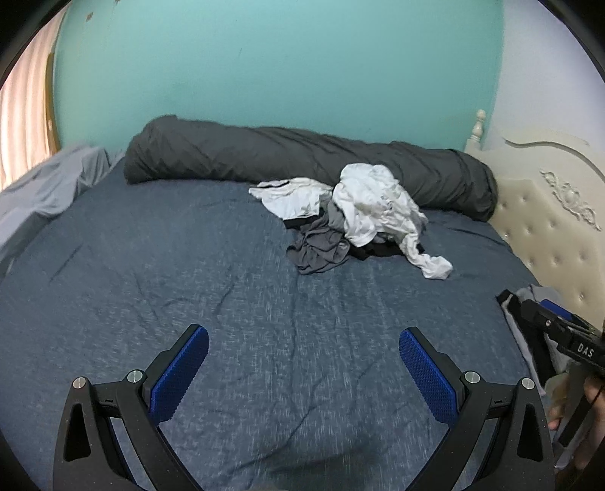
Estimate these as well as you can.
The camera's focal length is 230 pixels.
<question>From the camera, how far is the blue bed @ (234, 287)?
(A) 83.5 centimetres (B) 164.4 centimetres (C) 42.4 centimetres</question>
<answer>(C)</answer>
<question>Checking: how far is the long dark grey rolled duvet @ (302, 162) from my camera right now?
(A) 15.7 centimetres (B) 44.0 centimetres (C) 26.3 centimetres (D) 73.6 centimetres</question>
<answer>(D)</answer>
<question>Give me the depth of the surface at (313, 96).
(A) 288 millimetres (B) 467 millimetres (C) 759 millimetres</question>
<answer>(C)</answer>
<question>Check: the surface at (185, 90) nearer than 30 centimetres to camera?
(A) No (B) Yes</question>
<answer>(A)</answer>
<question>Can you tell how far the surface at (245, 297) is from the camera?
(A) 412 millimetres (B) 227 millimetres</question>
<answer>(A)</answer>
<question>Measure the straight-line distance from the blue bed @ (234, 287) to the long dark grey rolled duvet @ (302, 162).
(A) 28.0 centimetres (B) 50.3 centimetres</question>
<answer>(B)</answer>
